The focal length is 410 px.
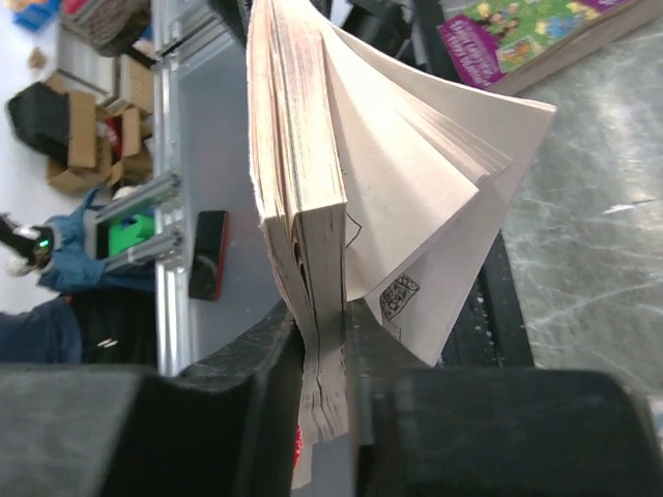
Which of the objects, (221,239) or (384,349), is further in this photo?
(221,239)

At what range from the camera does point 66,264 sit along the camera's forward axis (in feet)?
2.720

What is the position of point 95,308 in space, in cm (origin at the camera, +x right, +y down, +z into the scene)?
(-57.3, 14.5, 94.7)

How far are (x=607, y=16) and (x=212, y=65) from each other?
0.673 metres

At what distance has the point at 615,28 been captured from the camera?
1.400 feet

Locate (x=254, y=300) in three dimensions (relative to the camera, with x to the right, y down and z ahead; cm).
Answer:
(-13.6, 8.7, 64.6)

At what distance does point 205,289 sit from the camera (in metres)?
0.698

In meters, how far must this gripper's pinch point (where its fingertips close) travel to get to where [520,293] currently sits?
0.365

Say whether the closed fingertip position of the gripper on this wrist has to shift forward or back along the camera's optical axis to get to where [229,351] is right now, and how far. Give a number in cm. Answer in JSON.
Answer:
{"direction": "back", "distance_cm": 6.4}

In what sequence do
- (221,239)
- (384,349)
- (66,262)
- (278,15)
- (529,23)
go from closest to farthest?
(384,349) → (278,15) → (529,23) → (221,239) → (66,262)

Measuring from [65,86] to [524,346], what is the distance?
2.518 metres

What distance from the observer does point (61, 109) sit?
199.3 centimetres

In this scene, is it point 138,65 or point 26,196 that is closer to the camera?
point 26,196

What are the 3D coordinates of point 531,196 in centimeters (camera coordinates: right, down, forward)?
(21.8, -5.7, 46.0)

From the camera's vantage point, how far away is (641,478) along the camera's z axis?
28 mm

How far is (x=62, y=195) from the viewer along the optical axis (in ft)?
6.914

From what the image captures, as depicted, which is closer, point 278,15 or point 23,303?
point 278,15

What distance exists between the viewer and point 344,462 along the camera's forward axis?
51.8cm

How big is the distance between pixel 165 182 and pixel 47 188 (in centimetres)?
170.2

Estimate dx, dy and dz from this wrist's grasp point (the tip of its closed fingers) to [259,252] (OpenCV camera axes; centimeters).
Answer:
(-12.5, -0.9, 51.0)

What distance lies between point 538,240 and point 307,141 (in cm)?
41.9

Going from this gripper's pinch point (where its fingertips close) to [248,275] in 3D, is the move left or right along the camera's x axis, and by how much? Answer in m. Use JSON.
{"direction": "left", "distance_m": 0.144}

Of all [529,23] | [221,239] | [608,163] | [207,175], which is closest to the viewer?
[608,163]

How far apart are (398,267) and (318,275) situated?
0.036 metres

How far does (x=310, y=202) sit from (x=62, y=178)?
2.428m

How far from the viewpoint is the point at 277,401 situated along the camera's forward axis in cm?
7.5

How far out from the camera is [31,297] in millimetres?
1587
